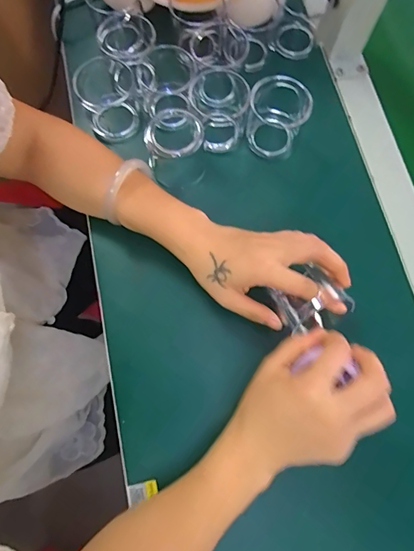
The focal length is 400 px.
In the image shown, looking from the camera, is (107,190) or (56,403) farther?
(56,403)

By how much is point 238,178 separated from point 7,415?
344 mm

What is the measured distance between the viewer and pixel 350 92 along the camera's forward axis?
463 millimetres

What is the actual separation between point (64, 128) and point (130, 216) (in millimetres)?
106

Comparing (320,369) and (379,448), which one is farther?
(379,448)

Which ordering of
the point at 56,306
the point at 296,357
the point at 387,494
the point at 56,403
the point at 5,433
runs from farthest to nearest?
1. the point at 56,306
2. the point at 56,403
3. the point at 5,433
4. the point at 387,494
5. the point at 296,357

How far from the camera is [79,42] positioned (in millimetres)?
472

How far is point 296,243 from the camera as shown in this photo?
0.329 metres

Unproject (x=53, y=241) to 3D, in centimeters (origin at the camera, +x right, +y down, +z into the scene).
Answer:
(-22.1, -4.9, 57.1)

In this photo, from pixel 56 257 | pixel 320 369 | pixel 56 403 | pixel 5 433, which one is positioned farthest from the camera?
pixel 56 257

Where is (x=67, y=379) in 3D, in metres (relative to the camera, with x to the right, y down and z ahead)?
(-0.163, 0.122, 0.464)

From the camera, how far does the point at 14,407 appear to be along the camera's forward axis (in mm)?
412

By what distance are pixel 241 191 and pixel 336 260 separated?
145mm

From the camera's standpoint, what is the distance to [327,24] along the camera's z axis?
0.465m

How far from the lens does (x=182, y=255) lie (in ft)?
1.155

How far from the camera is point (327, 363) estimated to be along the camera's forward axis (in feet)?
0.899

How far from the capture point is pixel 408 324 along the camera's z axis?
373 mm

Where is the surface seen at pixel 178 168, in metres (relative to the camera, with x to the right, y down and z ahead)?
(-0.031, -0.115, 0.424)

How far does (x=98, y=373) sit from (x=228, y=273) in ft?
0.852

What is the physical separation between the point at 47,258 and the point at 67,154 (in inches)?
8.54

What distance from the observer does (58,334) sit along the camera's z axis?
0.471 metres

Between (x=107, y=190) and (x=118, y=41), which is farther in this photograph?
(x=118, y=41)

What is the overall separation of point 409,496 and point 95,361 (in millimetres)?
357
